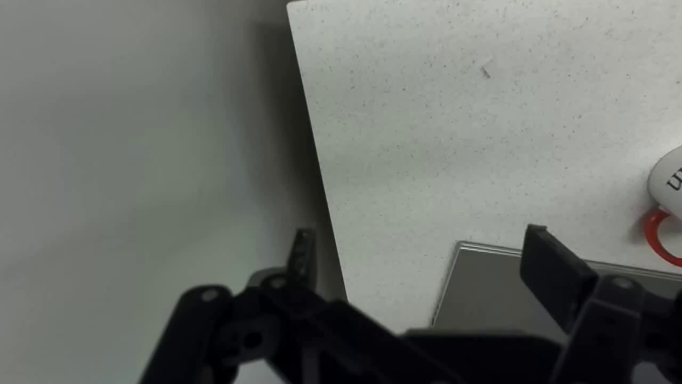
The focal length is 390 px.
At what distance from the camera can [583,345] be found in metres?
0.082

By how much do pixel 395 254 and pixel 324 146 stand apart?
0.186 m

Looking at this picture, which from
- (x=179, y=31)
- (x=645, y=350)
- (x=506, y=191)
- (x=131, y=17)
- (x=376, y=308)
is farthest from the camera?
(x=376, y=308)

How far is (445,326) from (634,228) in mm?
277

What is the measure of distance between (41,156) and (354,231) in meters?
0.352

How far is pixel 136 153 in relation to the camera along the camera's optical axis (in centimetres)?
32.7

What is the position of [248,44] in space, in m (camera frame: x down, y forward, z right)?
(-0.174, 0.458, -0.110)

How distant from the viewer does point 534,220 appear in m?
0.489

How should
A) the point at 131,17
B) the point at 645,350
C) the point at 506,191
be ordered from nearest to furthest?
the point at 645,350, the point at 131,17, the point at 506,191

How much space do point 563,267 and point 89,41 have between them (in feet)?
1.118

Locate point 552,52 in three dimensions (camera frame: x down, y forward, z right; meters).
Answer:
(-0.138, 0.385, 0.206)

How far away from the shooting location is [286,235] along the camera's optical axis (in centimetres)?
54.8

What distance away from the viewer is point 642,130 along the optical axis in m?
0.414

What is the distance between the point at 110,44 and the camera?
30.9 centimetres

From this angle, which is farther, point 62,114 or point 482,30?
point 482,30

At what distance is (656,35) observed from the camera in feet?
1.203

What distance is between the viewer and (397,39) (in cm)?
39.6

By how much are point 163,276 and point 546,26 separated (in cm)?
42.5

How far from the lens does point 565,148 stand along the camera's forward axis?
0.434 metres

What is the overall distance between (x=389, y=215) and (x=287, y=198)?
14.5 centimetres

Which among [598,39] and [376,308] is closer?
[598,39]

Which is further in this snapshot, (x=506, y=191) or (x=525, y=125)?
(x=506, y=191)

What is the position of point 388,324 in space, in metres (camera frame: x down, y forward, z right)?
(0.209, 0.620, 0.072)
